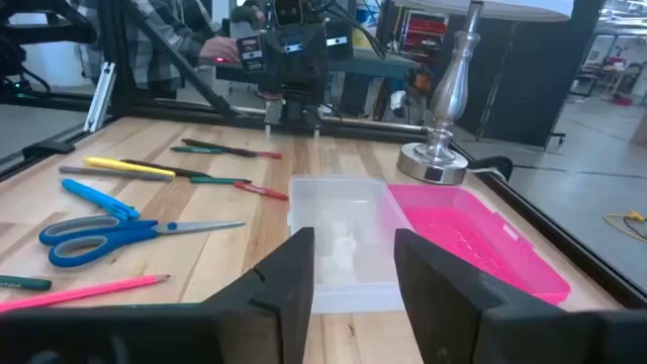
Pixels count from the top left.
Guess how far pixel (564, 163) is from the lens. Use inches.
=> Pixel (564, 163) sits about 138.5 inches away.
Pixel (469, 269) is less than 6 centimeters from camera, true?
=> no
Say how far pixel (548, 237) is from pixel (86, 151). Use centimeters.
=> I'd say 70.5 centimeters.
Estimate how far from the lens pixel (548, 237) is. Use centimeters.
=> 45.1 centimeters or so.
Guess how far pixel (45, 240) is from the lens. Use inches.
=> Maybe 12.2 inches.
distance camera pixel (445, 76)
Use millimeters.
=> Maybe 565 millimeters.
